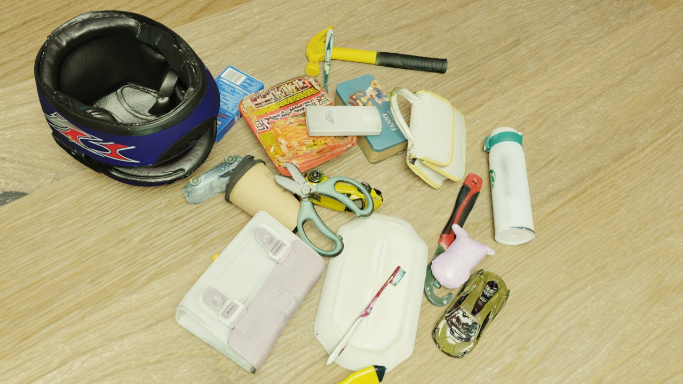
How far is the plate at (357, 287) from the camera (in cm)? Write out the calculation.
Edge pixels: (380, 214), (355, 371)
Real size across the line of sight ≈ 25.3 cm
Apparent size = √((380 − 355)² + (371 − 214)²) = 159 px
Focal length ≈ 490 px
Depth = focal length × real size / apparent size = 490 × 25.3 / 159 = 78.0 cm
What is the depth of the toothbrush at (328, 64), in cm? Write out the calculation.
Edge pixels: (330, 28), (325, 90)
Real size across the line of sight ≈ 12.5 cm
Apparent size = √((330 − 325)² + (90 − 28)²) = 62 px
Depth = focal length × real size / apparent size = 490 × 12.5 / 62 = 98.8 cm
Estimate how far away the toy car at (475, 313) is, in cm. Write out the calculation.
Edge pixels: (498, 275), (442, 352)
Real size across the line of sight ≈ 15.1 cm
Apparent size = √((498 − 442)² + (352 − 275)²) = 95 px
Depth = focal length × real size / apparent size = 490 × 15.1 / 95 = 77.9 cm
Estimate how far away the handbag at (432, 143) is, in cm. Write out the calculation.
Edge pixels: (405, 88), (434, 188)
Real size across the line of sight ≈ 18.9 cm
Apparent size = √((434 − 405)² + (188 − 88)²) = 104 px
Depth = focal length × real size / apparent size = 490 × 18.9 / 104 = 89.0 cm
